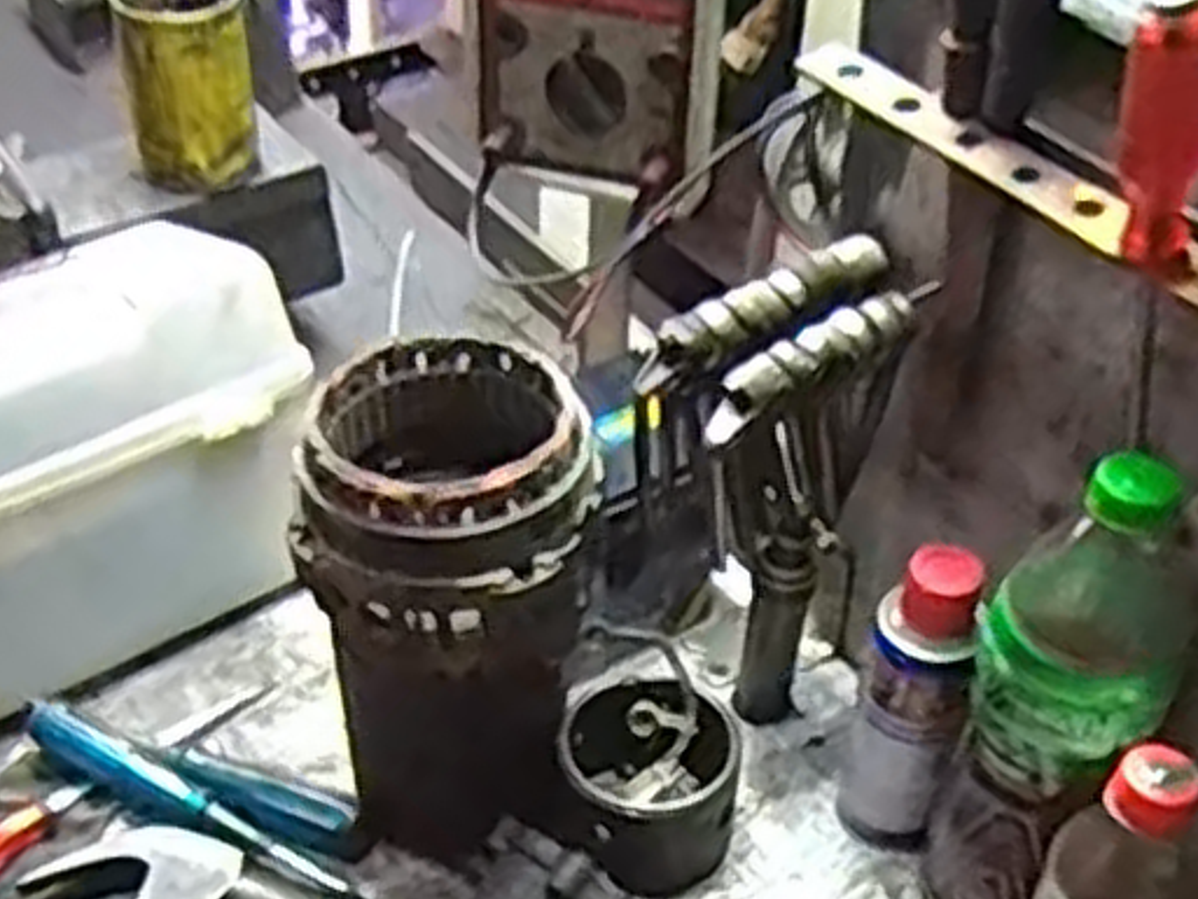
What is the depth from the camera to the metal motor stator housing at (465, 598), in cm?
73.3
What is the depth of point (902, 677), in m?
0.720
